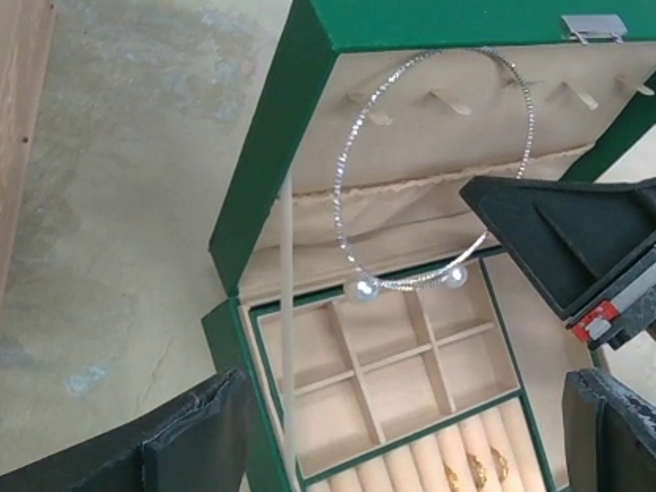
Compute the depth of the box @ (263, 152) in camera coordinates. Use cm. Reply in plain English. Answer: The depth is 26.9cm.
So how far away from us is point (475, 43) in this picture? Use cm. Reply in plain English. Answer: Estimated at 22.7cm.
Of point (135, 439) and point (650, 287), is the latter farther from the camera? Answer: Yep.
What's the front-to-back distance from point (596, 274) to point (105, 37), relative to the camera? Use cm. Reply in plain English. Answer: Close to 14.2cm.
